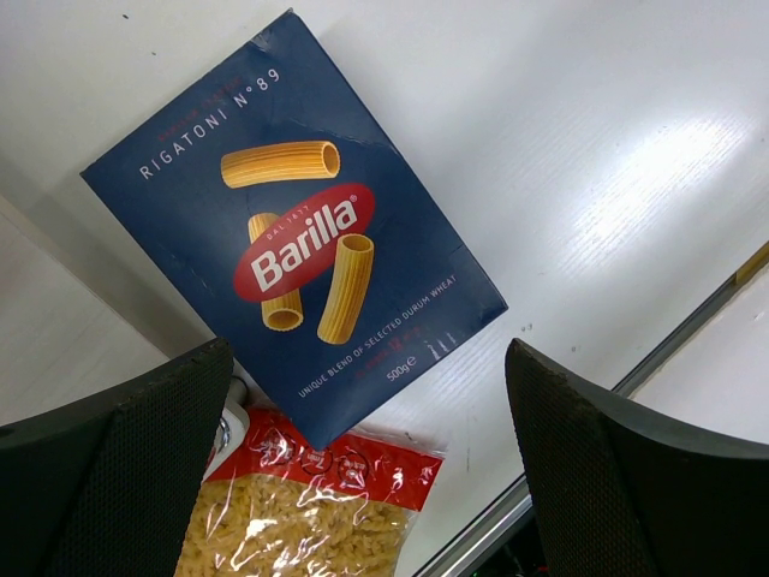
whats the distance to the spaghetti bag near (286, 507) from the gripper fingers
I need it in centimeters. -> 21.7
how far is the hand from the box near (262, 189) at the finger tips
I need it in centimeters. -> 13.0
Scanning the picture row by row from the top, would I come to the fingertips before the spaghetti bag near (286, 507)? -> yes
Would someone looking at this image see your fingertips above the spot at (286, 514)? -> yes
